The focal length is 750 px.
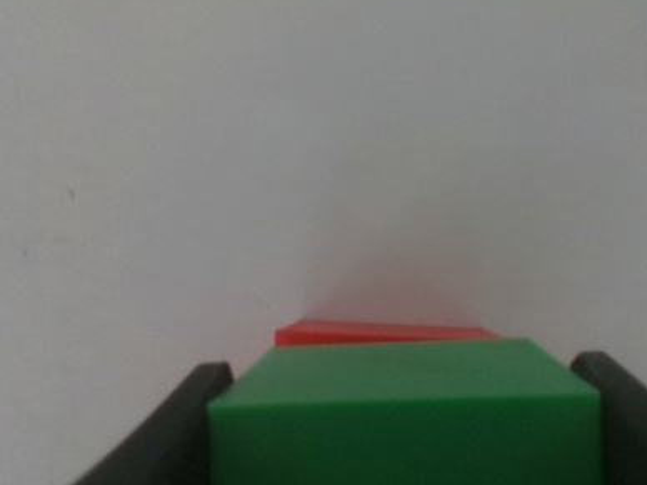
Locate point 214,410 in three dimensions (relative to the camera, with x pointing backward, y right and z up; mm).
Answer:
(-99, -14, -22)

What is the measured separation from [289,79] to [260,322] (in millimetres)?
67

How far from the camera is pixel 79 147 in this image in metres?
0.213

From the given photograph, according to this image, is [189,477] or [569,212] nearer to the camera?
[189,477]

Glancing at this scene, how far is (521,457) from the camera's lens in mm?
98

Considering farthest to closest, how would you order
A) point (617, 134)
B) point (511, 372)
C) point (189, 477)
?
1. point (617, 134)
2. point (511, 372)
3. point (189, 477)

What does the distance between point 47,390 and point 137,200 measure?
0.056 metres

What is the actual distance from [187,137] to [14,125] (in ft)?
0.155

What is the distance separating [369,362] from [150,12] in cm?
12.5

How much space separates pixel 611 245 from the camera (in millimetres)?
200

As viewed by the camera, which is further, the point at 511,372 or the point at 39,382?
the point at 39,382

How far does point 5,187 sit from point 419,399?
0.512 feet

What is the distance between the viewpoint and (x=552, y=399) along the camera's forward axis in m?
0.099

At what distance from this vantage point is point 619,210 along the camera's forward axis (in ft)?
0.656

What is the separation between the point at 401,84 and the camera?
207mm

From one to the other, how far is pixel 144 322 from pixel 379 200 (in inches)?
2.80

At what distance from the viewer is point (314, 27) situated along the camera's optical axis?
21.0 cm

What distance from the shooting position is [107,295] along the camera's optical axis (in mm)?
210

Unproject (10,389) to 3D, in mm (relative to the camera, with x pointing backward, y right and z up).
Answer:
(-211, -83, -39)

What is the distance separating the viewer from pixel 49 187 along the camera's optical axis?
8.40 inches

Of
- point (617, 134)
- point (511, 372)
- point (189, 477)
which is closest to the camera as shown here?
point (189, 477)

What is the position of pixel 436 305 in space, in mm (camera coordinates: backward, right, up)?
(-203, 30, -17)

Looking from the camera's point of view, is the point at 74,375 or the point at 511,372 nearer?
the point at 511,372
